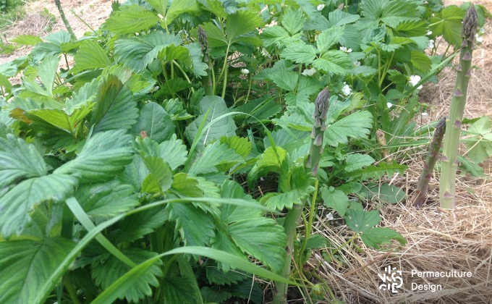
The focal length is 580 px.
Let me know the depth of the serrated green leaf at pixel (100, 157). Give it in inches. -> 19.0 inches
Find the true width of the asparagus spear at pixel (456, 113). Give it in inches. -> 0.6 inches
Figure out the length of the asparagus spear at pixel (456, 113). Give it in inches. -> 9.4 inches
